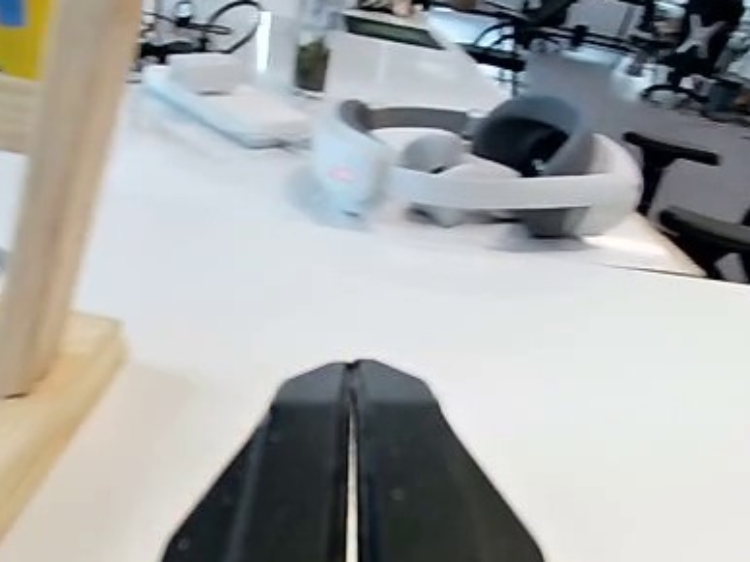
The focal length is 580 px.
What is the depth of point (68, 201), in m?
0.201
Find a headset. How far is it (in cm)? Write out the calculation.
Position in the image: (544, 182)
Edge pixels: (314, 166), (636, 166)
Size in the image = 636 − 314 = 322 px
True size ≈ 28.8 cm
Distance = focal length × true size ÷ size in the image = 580 × 28.8 ÷ 322 = 51.9 cm
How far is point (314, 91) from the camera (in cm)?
85.5
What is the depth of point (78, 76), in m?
0.177
